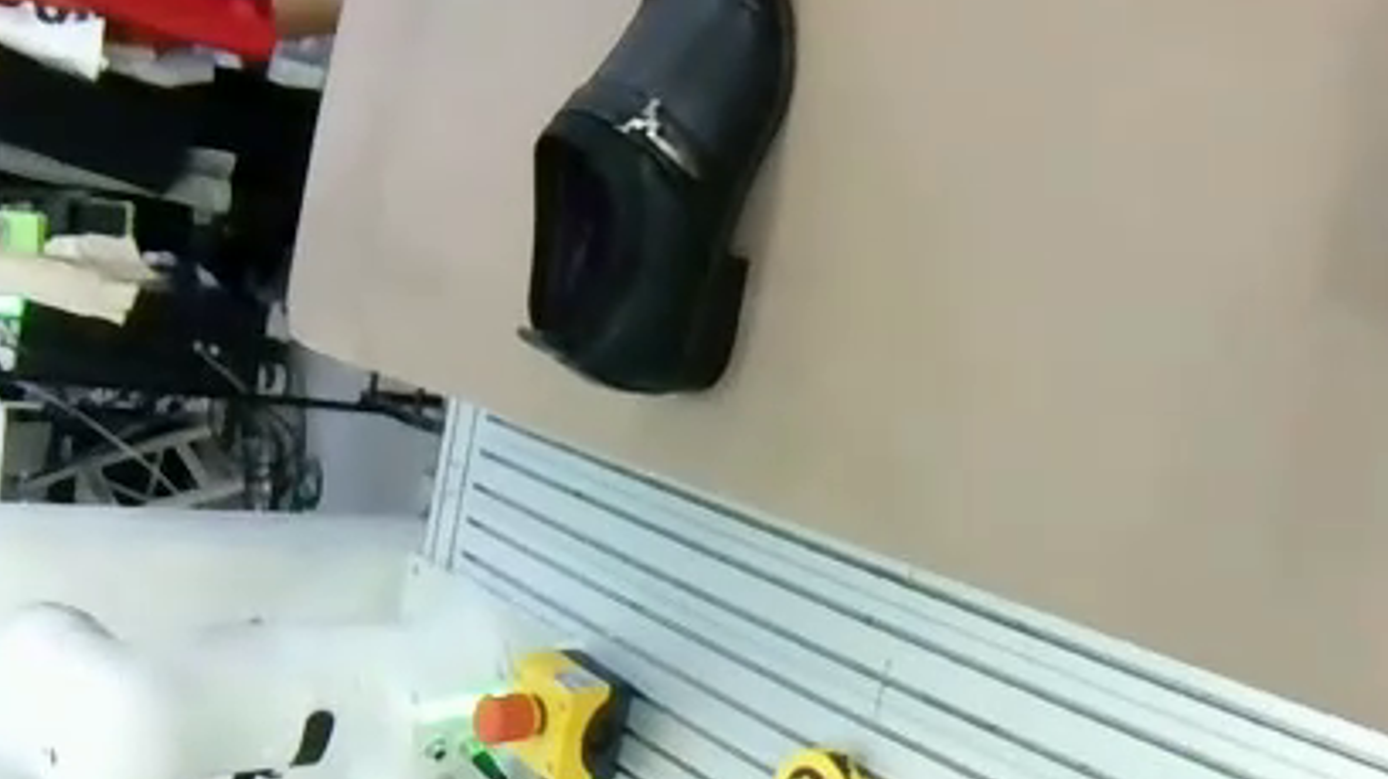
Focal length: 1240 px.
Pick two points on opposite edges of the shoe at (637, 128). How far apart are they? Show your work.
Physical size ≈ 10.4 cm
Edge pixels: (562, 111), (764, 157)
Size in pixels = √((764 − 562)² + (157 − 111)²) = 207 px
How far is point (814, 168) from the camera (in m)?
0.593
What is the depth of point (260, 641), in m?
0.843
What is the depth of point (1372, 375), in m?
0.414
